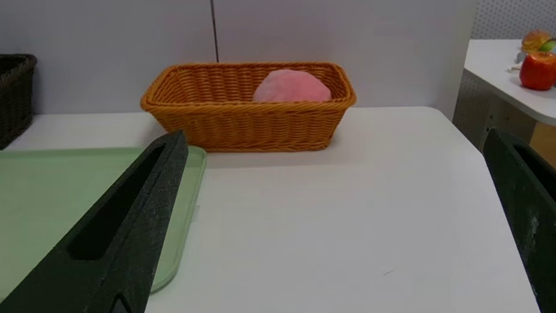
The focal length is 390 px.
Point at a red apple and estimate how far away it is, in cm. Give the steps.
Pixel: (544, 63)
Endpoints: (537, 89), (545, 52)
Apparent span = √((545 − 537)² + (89 − 52)²) = 38 px
True span ≈ 7.4 cm
Depth = focal length × true span / apparent span = 390 × 7.4 / 38 = 75.9 cm
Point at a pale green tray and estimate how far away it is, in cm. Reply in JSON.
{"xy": [0, 199], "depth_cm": 45.6}
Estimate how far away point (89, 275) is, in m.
0.068
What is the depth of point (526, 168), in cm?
9.6
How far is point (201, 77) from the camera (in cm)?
66.4
